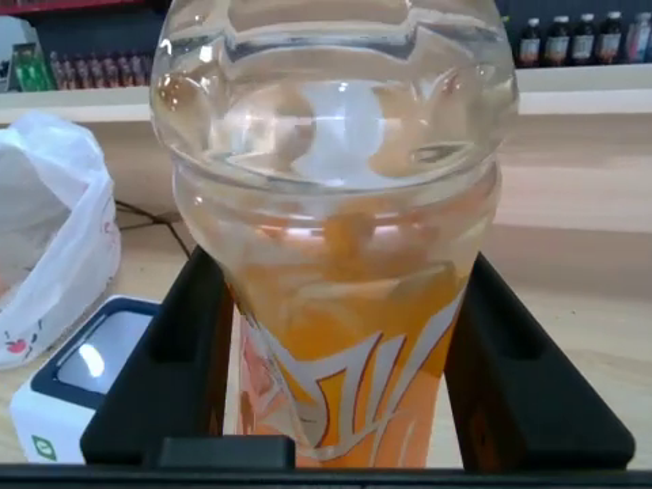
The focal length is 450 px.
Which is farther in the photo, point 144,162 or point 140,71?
point 140,71

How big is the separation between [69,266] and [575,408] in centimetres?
42.3

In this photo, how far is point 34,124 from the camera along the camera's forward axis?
18.49 inches

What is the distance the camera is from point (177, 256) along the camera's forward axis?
1.781ft

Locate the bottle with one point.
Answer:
(333, 272)

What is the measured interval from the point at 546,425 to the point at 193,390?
57 millimetres

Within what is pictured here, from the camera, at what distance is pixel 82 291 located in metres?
0.418

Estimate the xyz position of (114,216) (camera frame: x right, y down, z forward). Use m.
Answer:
(-0.222, -0.029, 0.454)

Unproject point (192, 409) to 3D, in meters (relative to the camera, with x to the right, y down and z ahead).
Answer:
(-0.022, 0.027, 0.072)

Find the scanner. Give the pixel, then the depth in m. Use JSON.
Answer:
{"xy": [82, 374], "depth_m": 0.285}

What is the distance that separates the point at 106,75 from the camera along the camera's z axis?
1.916m

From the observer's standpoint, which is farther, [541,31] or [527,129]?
[541,31]

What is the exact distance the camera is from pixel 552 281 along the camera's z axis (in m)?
0.443

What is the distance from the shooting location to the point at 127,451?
64 millimetres

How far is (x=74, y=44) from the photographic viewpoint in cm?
197.1

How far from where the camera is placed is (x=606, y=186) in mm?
490

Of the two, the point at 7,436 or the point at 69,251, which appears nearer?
the point at 7,436

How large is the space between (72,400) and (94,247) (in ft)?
0.630

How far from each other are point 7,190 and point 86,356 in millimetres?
317
